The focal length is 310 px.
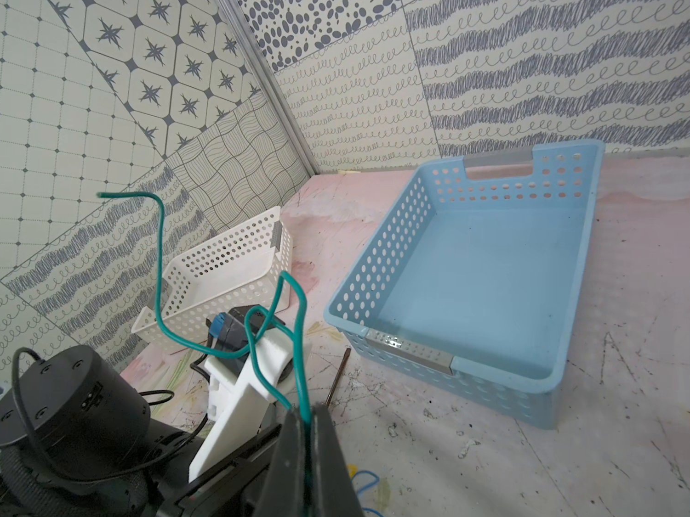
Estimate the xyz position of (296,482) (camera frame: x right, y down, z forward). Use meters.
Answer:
(-0.011, 0.044, 0.066)

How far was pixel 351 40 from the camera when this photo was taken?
58.4 cm

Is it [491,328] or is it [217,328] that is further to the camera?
[491,328]

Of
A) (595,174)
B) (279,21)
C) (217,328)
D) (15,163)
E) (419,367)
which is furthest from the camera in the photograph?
(279,21)

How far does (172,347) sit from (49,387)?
420 millimetres

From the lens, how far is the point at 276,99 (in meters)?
0.787

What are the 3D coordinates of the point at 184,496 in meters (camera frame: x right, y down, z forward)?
(-0.080, 0.110, 0.147)

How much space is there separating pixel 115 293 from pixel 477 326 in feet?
2.171

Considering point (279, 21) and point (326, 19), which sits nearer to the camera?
point (326, 19)

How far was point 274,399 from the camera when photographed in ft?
0.534

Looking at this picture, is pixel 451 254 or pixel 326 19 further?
pixel 326 19

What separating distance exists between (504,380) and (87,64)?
76.5cm

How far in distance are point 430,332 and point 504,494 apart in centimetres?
14.8

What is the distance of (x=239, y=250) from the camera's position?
25.90 inches

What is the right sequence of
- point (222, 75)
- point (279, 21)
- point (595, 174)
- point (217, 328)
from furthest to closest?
point (222, 75), point (279, 21), point (595, 174), point (217, 328)

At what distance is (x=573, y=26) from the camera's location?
420 millimetres

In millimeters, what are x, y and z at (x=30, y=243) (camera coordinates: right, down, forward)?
(-563, -25, 476)

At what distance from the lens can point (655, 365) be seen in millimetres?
286

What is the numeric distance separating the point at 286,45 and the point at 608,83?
57.7 centimetres

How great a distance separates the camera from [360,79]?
0.632m

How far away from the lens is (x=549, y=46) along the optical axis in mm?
445

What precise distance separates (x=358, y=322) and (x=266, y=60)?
26.36 inches

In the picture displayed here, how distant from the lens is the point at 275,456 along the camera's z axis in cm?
7.3
